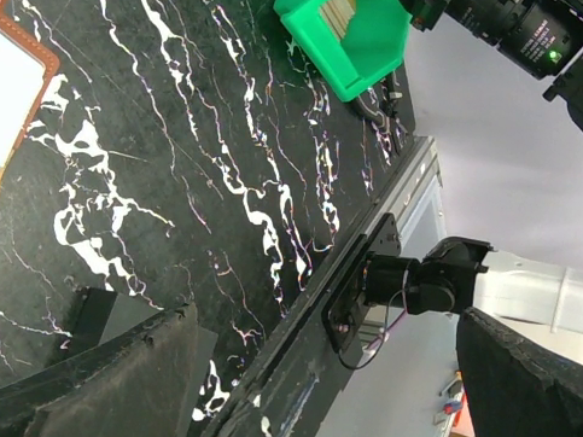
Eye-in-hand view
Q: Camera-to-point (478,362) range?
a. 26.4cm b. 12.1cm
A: b. 12.1cm
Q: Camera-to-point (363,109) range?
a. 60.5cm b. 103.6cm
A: a. 60.5cm
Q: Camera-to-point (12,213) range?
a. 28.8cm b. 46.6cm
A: a. 28.8cm
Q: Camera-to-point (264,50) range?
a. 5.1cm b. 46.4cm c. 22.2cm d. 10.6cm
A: b. 46.4cm
